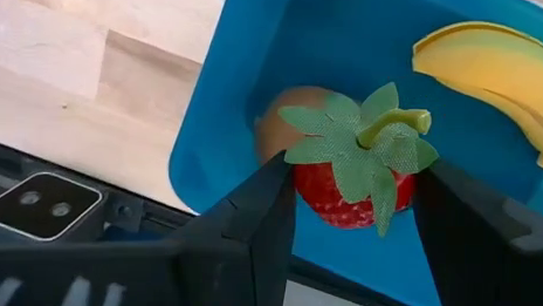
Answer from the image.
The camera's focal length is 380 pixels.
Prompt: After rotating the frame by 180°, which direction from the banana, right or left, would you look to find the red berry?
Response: right

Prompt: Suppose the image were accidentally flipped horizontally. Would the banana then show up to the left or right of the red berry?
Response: left

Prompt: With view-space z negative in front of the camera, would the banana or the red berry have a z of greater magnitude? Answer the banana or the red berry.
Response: the banana

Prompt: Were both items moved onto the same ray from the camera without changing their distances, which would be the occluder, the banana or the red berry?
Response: the red berry

